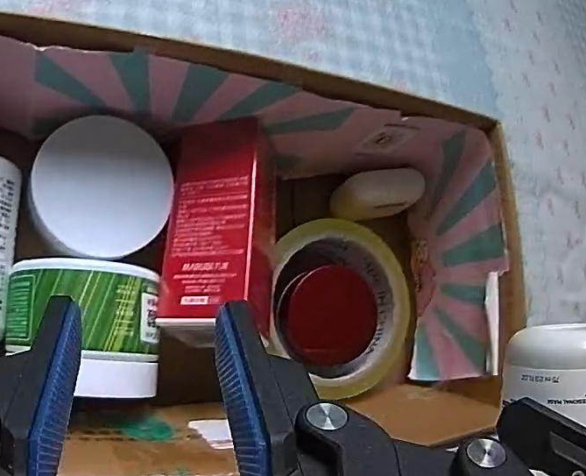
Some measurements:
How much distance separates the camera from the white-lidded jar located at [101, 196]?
About 9.1 in from the camera.
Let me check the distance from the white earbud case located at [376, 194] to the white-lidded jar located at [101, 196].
About 6.6 in apart.
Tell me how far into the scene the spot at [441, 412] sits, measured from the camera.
Roughly 10.4 in.
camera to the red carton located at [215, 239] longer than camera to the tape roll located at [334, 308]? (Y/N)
N
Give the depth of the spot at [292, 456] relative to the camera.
Close to 3.1 in.
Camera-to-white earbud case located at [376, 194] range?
Roughly 12.8 in.
